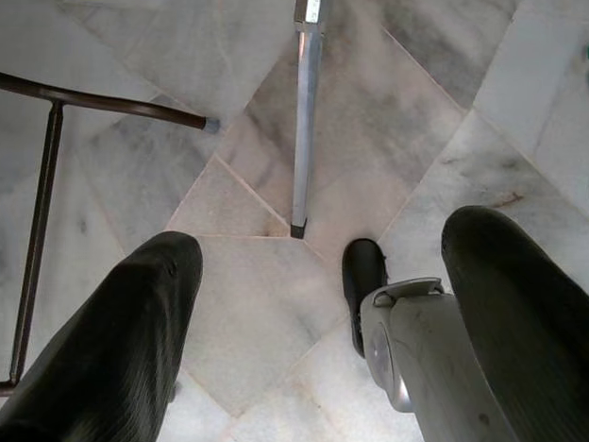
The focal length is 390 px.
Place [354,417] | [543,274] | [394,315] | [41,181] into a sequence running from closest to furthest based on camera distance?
[543,274]
[394,315]
[41,181]
[354,417]

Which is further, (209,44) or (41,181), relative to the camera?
(209,44)

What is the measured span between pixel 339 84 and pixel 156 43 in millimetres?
329

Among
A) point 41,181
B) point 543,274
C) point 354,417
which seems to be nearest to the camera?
point 543,274

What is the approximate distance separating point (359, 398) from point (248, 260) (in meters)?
0.297

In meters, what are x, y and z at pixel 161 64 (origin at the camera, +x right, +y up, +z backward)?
(-0.232, 0.274, -0.665)

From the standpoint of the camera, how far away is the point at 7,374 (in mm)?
705

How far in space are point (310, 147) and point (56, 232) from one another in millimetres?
523

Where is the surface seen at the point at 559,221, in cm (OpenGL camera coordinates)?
(42.9, -0.1, -61.3)

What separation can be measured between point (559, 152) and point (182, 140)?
625 millimetres

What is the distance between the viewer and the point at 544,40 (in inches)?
24.20

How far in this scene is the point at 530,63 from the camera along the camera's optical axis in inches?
24.25

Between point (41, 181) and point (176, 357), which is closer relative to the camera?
point (176, 357)

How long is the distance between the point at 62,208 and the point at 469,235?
751 mm

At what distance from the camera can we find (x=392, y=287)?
1.030 ft

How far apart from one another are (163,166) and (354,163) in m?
0.330

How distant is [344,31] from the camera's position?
63.8cm

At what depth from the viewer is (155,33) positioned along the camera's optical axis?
666 mm

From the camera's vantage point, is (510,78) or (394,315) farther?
(510,78)

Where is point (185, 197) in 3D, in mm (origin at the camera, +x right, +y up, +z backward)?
(-190, 40, -663)

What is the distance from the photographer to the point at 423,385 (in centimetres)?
21.6

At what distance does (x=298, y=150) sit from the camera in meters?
0.443

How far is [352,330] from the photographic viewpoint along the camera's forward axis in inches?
24.63
